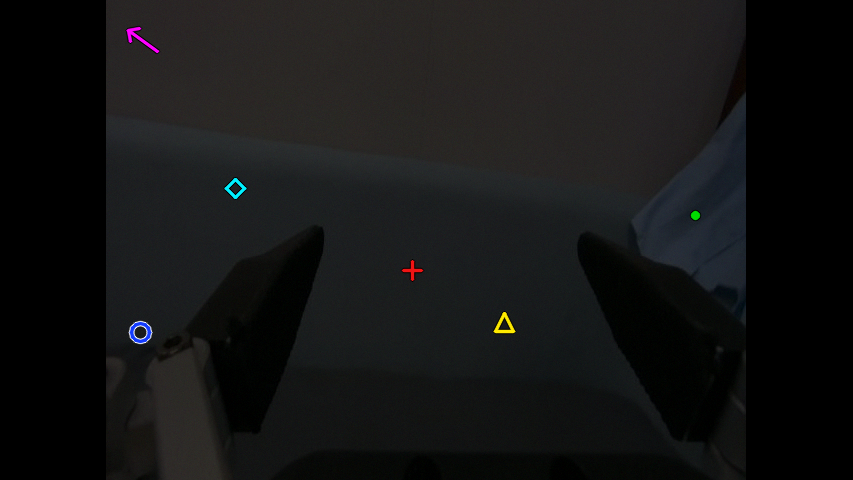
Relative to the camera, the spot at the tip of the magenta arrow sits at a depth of 0.737 meters.
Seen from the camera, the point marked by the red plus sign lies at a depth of 0.762 meters.
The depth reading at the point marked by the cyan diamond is 0.710 meters.
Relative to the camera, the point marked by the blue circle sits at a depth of 0.732 meters.
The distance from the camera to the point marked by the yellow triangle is 0.796 meters.
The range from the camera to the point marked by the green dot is 0.722 meters.
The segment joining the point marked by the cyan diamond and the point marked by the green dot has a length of 1.020 meters.
